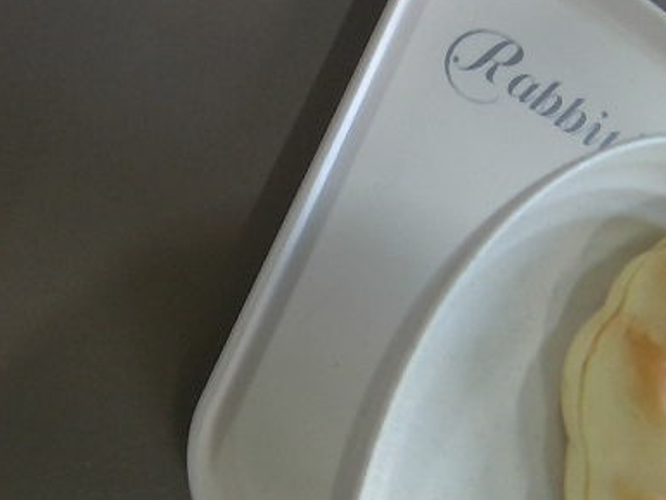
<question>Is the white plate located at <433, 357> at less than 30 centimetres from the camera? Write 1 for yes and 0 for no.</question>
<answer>1</answer>
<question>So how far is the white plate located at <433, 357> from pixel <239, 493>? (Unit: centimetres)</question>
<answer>I'd say 9 centimetres.</answer>
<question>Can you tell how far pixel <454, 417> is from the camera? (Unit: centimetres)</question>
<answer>Roughly 19 centimetres from the viewpoint.</answer>
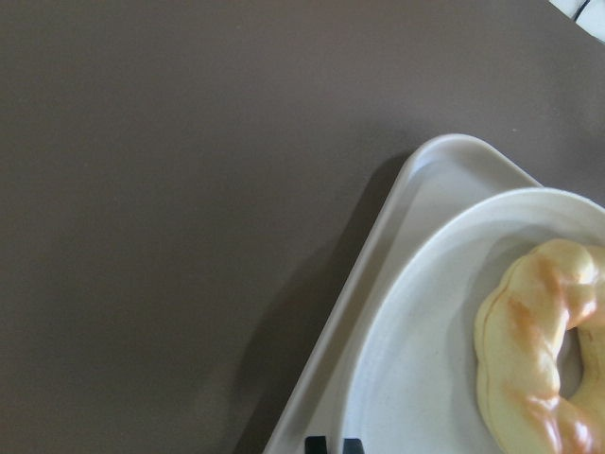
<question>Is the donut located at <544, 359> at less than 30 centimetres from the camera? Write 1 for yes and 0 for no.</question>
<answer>1</answer>
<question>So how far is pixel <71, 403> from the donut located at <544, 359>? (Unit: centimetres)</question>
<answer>I'd say 18 centimetres.</answer>
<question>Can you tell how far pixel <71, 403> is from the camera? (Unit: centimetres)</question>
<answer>Roughly 15 centimetres from the viewpoint.</answer>
